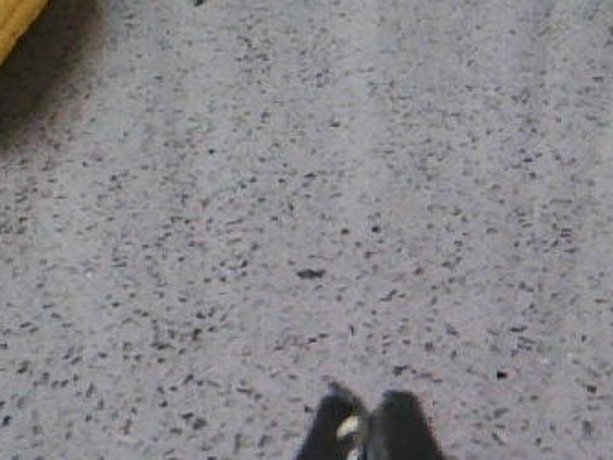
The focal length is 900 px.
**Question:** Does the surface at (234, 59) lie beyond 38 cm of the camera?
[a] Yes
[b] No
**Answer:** [b] No

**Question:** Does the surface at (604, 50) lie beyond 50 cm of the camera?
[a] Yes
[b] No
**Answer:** [b] No

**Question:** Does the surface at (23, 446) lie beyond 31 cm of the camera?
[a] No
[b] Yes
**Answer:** [a] No

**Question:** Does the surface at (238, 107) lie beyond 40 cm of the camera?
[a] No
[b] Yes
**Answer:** [a] No

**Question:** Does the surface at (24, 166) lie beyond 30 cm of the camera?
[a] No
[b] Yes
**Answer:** [a] No

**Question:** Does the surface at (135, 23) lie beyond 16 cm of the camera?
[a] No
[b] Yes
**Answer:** [b] Yes

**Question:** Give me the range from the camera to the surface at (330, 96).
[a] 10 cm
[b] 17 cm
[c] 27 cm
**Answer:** [c] 27 cm

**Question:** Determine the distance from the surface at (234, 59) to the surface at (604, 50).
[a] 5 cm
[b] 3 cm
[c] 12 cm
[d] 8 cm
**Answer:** [c] 12 cm

